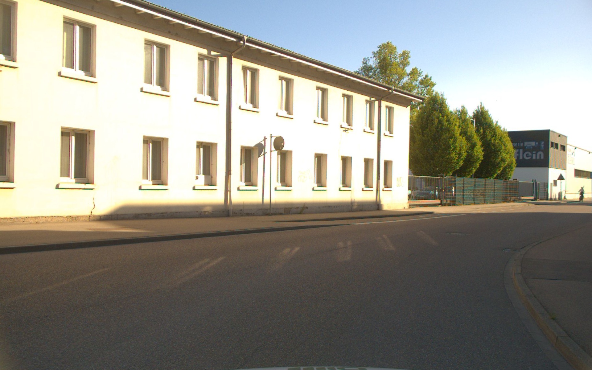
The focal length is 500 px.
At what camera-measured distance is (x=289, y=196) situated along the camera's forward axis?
2197cm

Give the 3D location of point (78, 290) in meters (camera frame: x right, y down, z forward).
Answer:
(-2.99, 1.39, 6.70)

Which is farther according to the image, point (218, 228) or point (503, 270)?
point (218, 228)

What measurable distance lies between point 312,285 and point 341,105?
18.3 metres

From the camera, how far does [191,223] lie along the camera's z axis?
15.7 m

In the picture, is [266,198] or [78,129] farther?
[266,198]

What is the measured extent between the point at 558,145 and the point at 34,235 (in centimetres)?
6626

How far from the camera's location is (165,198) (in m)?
16.8

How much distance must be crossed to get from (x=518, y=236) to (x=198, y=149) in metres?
11.3

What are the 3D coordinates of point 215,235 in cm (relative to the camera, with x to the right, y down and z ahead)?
(-228, 136, 1334)

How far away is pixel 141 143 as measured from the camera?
52.6 feet

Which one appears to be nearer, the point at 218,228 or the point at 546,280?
the point at 546,280

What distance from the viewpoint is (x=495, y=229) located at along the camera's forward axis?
18.3m

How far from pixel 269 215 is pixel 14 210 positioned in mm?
9893

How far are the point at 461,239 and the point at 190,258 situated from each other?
8.70 m

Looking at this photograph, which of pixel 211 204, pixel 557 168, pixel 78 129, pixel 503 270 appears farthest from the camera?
pixel 557 168

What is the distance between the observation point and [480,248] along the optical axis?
12.9 metres

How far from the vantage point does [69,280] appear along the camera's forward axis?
7271 mm

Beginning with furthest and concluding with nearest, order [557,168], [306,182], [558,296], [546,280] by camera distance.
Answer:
[557,168], [306,182], [546,280], [558,296]

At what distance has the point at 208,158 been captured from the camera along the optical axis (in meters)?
18.9

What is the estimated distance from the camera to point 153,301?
6.21 metres

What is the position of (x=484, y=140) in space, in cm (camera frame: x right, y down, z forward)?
(1613, -348, 4374)

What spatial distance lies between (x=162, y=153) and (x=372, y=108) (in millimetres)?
14122
